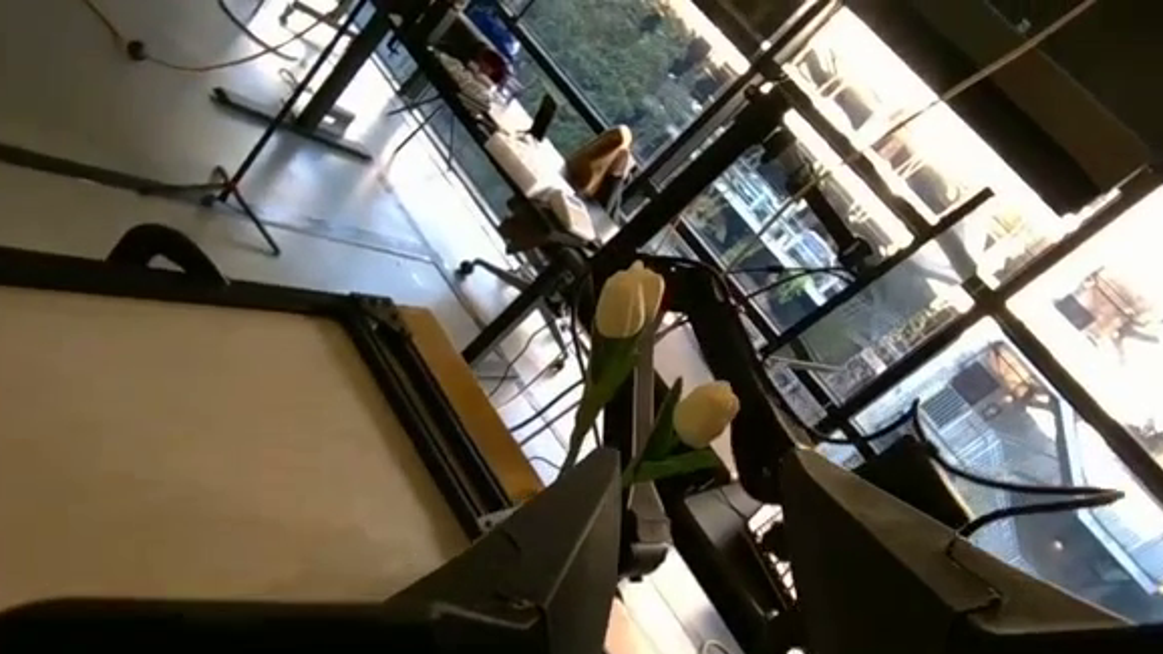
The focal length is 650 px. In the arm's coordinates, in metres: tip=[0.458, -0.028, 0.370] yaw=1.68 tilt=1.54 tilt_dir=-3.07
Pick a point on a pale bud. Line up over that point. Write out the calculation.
Pale bud: pixel (705, 413)
Spot straight below the gripper: below the picture
Offset right in the picture ≈ 0.113 m
Offset up in the picture ≈ 0.262 m
Picture right, in the arm's axes = (cos(yaw), sin(yaw)) = (cos(1.68), sin(1.68)) = (-0.109, 0.994)
Picture up, in the arm's axes = (-sin(yaw), cos(yaw)) = (-0.994, -0.109)
Move = offset right * picture right + offset up * picture up = 0.113 * (-0.109, 0.994) + 0.262 * (-0.994, -0.109) = (-0.273, 0.084) m
New position = tip + move = (0.458, -0.028) + (-0.273, 0.084) = (0.185, 0.056) m
Distance to move = sqrt((-0.273)^2 + 0.084^2) = 0.286 m
Lined up to begin with (within 0.02 m)? 0.286 >= 0.02, so no
